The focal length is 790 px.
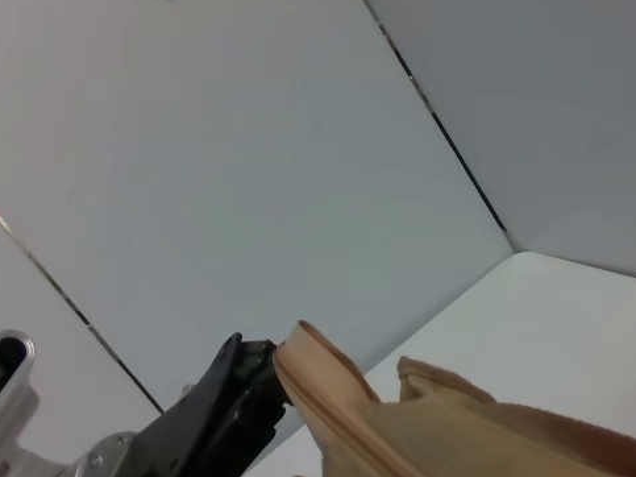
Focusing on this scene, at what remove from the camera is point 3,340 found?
0.398 metres

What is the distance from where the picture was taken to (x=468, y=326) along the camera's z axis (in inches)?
30.79

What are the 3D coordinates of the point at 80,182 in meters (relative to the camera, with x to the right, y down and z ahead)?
(-0.215, -0.051, 0.741)

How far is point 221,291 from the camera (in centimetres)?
79.3

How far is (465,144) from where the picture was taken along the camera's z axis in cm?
79.4

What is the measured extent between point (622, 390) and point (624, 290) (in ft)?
0.419

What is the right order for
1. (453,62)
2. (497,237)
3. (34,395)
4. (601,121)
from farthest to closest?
(497,237)
(453,62)
(601,121)
(34,395)

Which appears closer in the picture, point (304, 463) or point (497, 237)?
point (304, 463)

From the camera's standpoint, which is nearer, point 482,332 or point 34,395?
point 34,395

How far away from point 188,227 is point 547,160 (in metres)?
0.340

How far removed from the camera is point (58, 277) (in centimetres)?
75.0

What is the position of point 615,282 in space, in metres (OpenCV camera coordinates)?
(0.259, 0.039, 0.687)

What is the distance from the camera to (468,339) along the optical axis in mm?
759

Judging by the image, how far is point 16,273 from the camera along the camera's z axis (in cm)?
74.0

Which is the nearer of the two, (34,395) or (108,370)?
(34,395)

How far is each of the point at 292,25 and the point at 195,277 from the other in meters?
0.261

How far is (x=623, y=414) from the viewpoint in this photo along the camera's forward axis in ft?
1.787

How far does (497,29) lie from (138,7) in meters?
0.326

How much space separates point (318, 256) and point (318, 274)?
1.9 cm

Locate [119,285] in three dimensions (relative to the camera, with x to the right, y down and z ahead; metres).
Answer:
(-0.187, 0.044, 0.765)

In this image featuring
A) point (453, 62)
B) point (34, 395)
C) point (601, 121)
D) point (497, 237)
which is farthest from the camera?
point (497, 237)

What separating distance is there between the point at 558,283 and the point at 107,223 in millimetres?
426

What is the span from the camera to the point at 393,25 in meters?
0.764
